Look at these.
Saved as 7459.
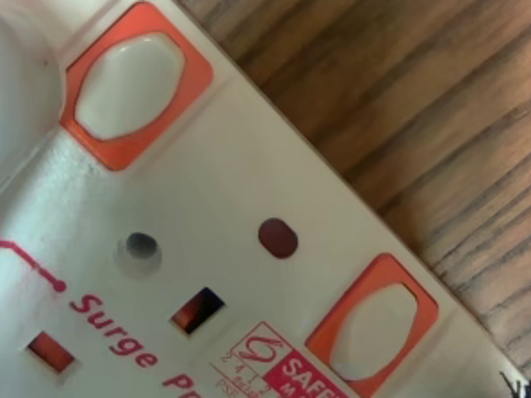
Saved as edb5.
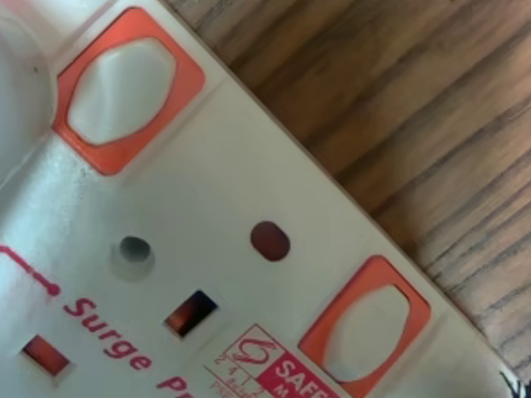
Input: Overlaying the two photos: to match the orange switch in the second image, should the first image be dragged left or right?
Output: left
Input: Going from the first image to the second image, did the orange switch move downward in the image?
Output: no
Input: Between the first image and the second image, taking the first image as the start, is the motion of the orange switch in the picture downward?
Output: no
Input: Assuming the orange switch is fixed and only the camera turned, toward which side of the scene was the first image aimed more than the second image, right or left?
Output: left
